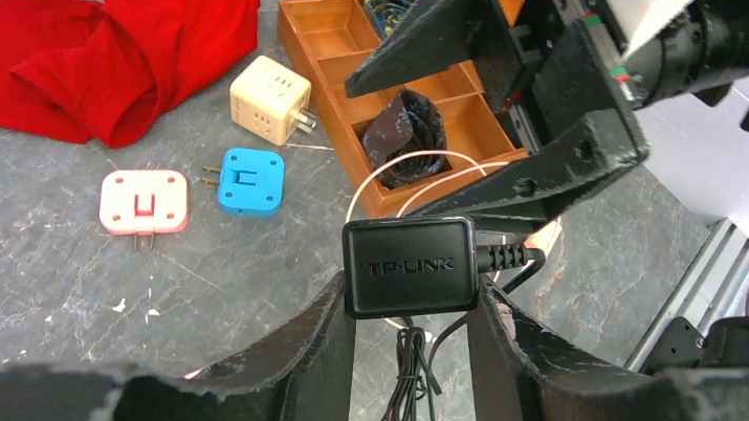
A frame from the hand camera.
1. Which of the cream cube adapter or the black plug sits with a smaller gap to the image's upper border?
The cream cube adapter
2. If the image were flipped left-to-right, on which side of the cream cube adapter would the black plug be, right or left?
Left
3. Leaving out the nearer of the black plug and the cream cube adapter to the camera, is the cream cube adapter the one left?
Yes
4. To get the cream cube adapter sharp after focusing on the black plug, would the focus have to move farther out?
Yes
5. With pixel x growing to the right, is the x of the cream cube adapter minus the x of the black plug positive or negative?
Negative
